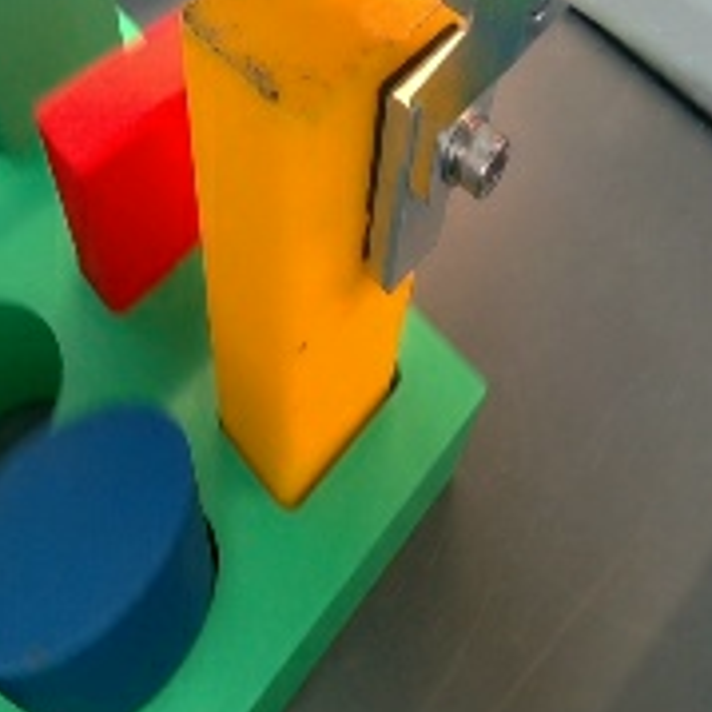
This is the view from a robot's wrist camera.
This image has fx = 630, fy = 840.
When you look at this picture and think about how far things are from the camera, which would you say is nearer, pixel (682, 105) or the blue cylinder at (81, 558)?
Closer: the blue cylinder at (81, 558)

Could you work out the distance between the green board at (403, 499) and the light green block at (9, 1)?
I'd say 172 mm.

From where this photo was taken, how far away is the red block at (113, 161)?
The camera is 155 mm from the red block at (113, 161).

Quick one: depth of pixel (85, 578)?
Its depth is about 113 mm.

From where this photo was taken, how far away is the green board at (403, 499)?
Close to 185 mm.

